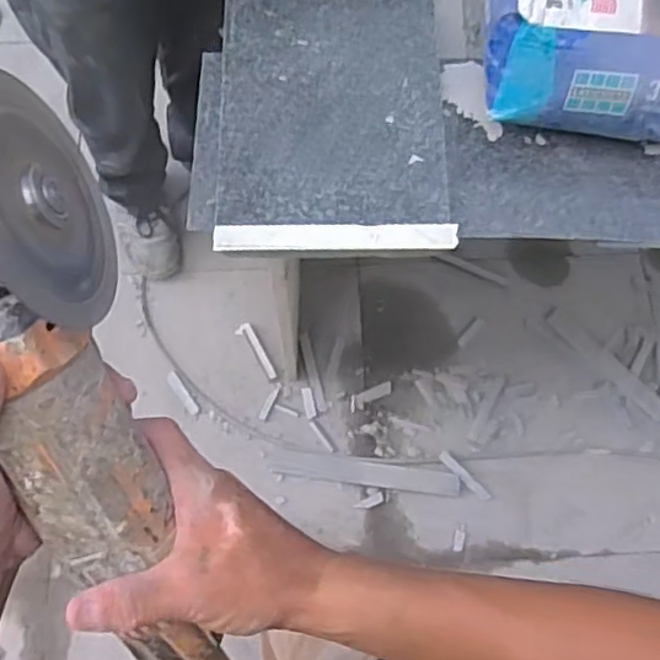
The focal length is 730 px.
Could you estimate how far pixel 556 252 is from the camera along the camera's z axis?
1.51 meters

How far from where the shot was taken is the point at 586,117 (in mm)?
664

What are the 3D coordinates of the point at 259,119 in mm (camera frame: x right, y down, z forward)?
(-68, -202, 697)

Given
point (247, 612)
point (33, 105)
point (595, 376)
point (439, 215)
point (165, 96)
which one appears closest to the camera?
point (33, 105)

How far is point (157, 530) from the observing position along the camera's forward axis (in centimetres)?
35.1

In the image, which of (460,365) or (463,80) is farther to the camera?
(460,365)

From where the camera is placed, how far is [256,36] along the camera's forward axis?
725 millimetres

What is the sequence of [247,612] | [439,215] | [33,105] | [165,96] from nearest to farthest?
[33,105] < [247,612] < [439,215] < [165,96]

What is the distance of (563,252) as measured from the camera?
1.51 m

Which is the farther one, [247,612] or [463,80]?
[463,80]

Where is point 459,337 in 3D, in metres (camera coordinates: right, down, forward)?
(0.252, 0.014, 1.433)

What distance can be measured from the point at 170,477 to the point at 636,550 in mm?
1200

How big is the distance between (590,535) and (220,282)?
2.758ft

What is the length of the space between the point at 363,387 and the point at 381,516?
242 mm

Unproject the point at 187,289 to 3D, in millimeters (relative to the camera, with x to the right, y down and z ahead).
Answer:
(-285, -81, 1446)

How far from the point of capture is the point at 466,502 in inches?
53.12

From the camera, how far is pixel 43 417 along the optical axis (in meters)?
0.31

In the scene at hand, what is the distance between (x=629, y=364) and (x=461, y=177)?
875mm

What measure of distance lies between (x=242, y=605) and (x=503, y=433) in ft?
3.63

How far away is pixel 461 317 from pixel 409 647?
3.708 feet

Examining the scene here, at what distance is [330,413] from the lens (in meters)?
1.39

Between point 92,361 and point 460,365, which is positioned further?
point 460,365

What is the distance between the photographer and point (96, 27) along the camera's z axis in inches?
33.40
